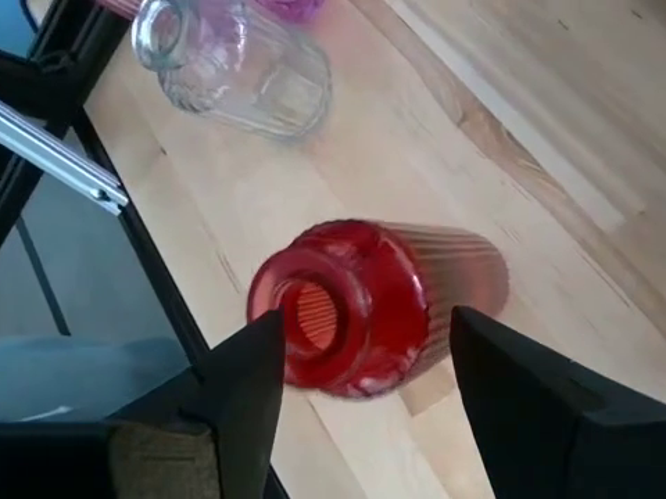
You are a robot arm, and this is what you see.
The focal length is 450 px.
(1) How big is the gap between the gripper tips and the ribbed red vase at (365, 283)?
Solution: 0.012 meters
